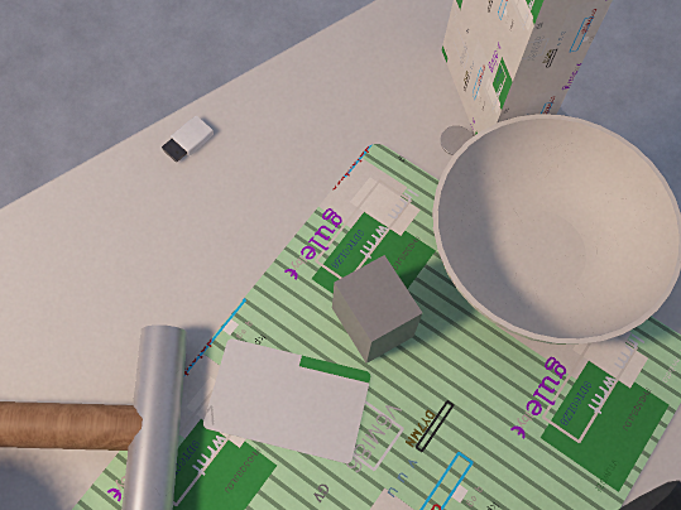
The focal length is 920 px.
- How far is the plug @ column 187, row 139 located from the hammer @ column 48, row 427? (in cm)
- 19.8 centimeters
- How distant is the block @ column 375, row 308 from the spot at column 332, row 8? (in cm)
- 124.3 centimeters
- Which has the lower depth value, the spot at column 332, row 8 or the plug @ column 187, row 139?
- the plug @ column 187, row 139
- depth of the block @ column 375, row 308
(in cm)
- 50.3 centimeters
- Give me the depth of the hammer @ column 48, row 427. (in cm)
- 49.1 centimeters
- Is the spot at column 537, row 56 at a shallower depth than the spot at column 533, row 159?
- yes
